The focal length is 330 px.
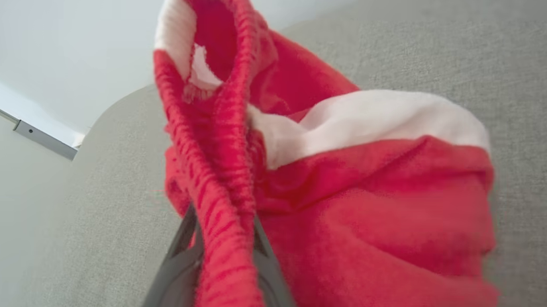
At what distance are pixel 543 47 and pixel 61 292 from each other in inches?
19.50

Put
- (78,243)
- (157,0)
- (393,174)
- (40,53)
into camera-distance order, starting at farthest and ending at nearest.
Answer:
(40,53)
(157,0)
(78,243)
(393,174)

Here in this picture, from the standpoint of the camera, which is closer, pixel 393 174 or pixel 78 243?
pixel 393 174

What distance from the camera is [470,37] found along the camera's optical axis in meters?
0.232

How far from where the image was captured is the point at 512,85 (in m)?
0.194

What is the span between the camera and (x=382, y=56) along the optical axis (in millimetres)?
267

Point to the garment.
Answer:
(370, 214)

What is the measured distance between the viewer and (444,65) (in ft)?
0.750

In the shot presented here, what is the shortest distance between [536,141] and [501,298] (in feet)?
0.257

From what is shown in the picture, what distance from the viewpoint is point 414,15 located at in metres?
0.277

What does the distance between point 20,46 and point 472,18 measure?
0.883m

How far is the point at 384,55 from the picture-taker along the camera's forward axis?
0.266m

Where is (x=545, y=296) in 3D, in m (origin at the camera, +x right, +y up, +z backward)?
(0.110, -0.058, -0.134)

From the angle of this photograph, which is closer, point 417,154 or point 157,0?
point 417,154

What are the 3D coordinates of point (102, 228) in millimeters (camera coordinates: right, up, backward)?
(-212, -92, -371)

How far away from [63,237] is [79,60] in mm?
455

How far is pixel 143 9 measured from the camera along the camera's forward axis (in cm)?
56.9

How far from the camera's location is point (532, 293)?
0.446ft
